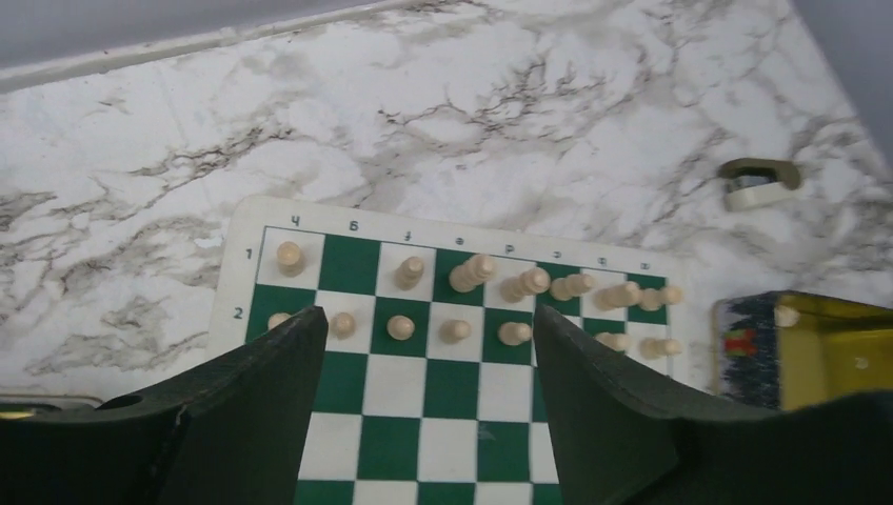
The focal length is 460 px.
Teleop check — nudging the hand 0.047 m forward, would it still be short of the small pale beige pawn near [475, 270]? yes
how far r the fingers from the green-and-white checked board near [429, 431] approx. 0.165 m
does the gripper need to shift right to line up with the small pale beige pawn near [475, 270] yes
What's the left-right separation from the fingertips to the white square near [330, 458]? left by 0.064 m
